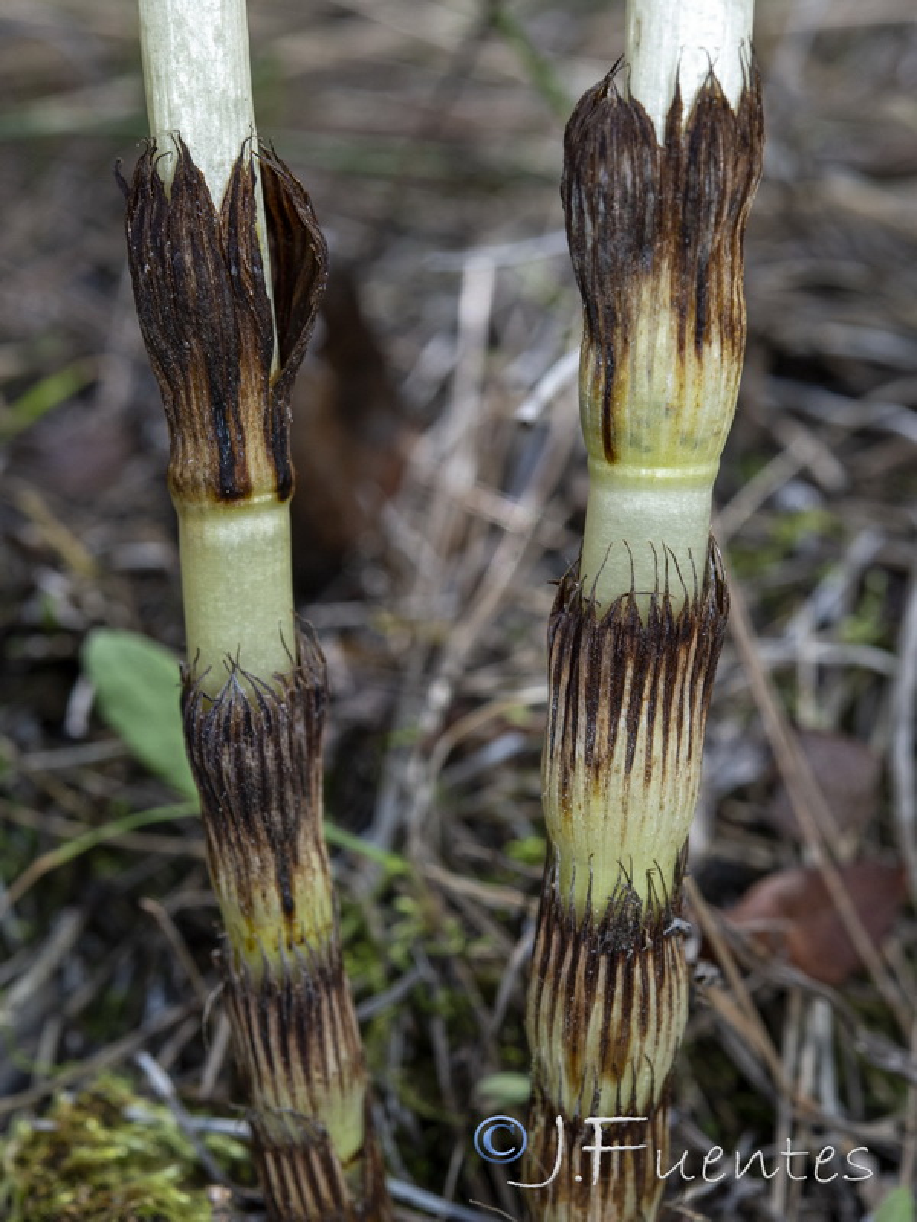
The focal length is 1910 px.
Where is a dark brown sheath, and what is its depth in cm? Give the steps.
Location: (659, 265)
Opposite edges: (656, 463), (677, 93)
Apparent size = sqrt((677 - 656)**2 + (463 - 93)**2) = 371 px
Actual size ~ 3.1 cm
Depth = focal length * actual size / apparent size = 1910 * 3.1 / 371 = 16.0 cm
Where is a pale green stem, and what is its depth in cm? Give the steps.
Location: (237, 588)
Opposite edges: (234, 506), (243, 669)
Apparent size = sqrt((243 - 234)**2 + (669 - 506)**2) = 163 px
Actual size ~ 1.5 cm
Depth = focal length * actual size / apparent size = 1910 * 1.5 / 163 = 17.6 cm
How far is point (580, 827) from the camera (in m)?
0.173
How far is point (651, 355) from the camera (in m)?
0.161
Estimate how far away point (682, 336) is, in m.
0.160
